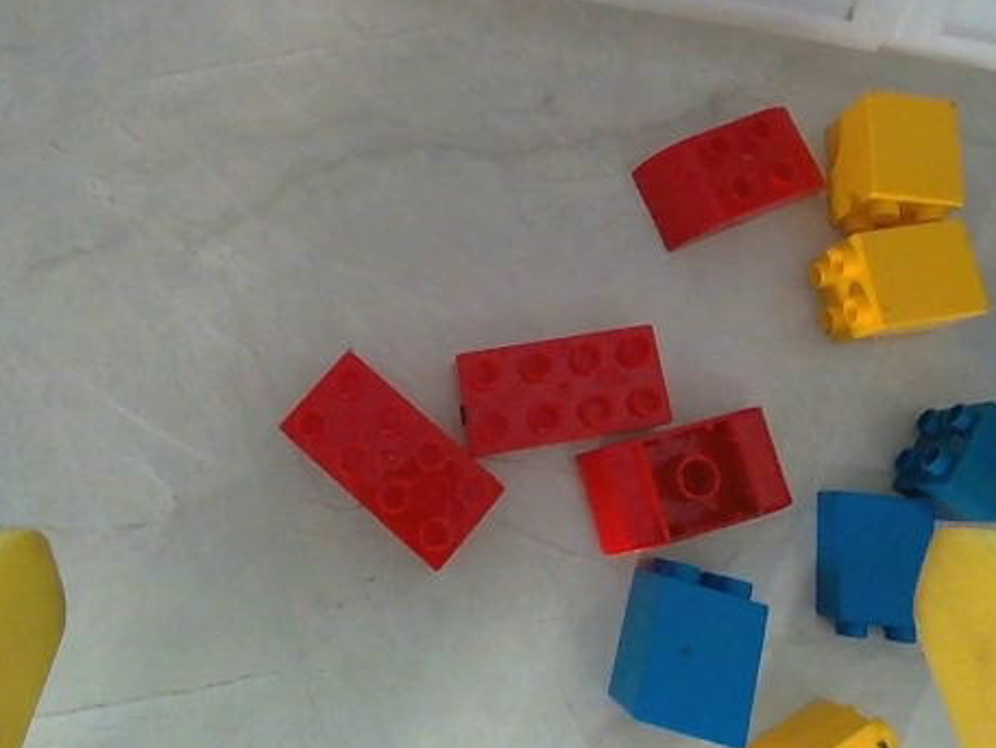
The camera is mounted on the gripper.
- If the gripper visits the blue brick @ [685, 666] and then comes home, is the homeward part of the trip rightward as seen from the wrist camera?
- no
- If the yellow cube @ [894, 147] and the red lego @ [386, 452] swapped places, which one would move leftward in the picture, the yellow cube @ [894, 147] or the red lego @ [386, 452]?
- the yellow cube
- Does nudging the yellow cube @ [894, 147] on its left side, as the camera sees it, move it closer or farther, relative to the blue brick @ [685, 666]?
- farther
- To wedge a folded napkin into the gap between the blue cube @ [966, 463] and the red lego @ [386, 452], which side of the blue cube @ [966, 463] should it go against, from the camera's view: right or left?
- left
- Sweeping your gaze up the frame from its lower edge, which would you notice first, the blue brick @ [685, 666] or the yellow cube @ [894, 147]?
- the blue brick
